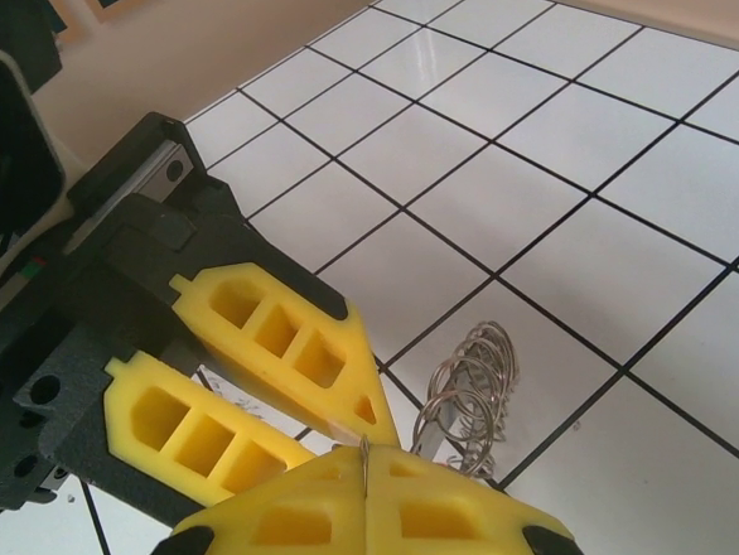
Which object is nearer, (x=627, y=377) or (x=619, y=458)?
(x=619, y=458)

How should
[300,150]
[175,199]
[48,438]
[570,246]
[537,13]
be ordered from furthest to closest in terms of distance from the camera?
1. [537,13]
2. [300,150]
3. [570,246]
4. [175,199]
5. [48,438]

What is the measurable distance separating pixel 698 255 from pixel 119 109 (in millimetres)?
599

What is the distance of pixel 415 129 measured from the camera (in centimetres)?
46.0

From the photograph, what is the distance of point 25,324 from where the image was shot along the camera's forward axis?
105 mm

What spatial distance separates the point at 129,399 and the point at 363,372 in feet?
0.167

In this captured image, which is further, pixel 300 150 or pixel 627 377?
pixel 300 150

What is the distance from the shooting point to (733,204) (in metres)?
0.336

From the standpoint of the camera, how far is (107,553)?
287 mm

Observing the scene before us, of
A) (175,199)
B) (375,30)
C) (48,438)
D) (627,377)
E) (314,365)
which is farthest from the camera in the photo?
(375,30)

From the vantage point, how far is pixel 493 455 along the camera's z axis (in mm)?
274

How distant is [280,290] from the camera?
11.7cm

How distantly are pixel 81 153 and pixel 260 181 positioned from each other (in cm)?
27.0

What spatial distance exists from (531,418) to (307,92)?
1.360 ft

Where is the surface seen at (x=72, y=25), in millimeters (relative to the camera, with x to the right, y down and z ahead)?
(-315, -267, 521)

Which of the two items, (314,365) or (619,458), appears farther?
(619,458)

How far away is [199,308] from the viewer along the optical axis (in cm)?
11.1

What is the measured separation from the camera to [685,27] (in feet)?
1.520

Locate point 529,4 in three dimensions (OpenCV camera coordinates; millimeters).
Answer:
(171, -294, 544)

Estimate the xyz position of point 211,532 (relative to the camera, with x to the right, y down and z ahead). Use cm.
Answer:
(-2.0, 3.2, 6.2)

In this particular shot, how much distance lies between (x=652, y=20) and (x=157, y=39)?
1.717 ft

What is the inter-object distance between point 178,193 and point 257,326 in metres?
0.058

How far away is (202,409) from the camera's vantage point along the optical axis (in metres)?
0.103
